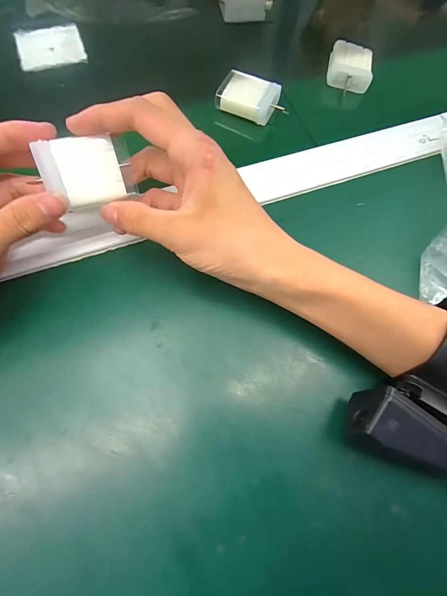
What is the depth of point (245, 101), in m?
0.285
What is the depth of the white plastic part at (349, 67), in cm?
32.2
